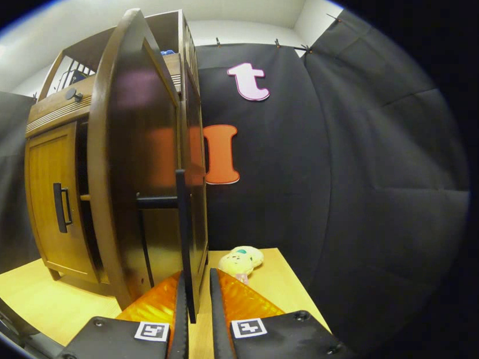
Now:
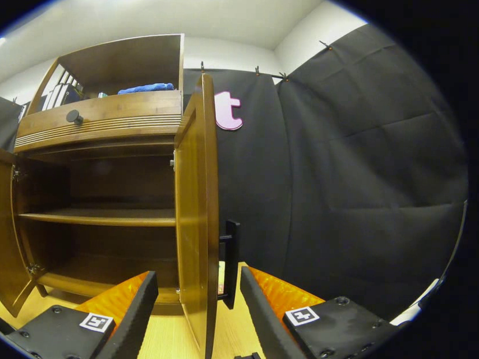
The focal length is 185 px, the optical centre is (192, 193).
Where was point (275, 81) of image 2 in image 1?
[299, 53]
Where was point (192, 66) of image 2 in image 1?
[207, 43]
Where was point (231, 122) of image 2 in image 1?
[256, 92]
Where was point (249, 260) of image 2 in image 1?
[281, 247]
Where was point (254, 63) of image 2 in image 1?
[273, 37]
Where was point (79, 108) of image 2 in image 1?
[79, 86]
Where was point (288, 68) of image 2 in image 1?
[309, 41]
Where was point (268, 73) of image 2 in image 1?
[289, 45]
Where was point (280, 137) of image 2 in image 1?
[312, 108]
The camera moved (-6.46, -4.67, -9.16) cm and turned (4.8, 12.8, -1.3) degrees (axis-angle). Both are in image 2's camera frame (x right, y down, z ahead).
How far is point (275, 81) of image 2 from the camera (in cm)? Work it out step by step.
In image 1: (299, 53)
Lens distortion: too large to triangulate
Depth ≈ 103.0 cm
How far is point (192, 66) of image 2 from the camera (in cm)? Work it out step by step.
In image 1: (207, 43)
Lens distortion: too large to triangulate
Depth ≈ 100.9 cm
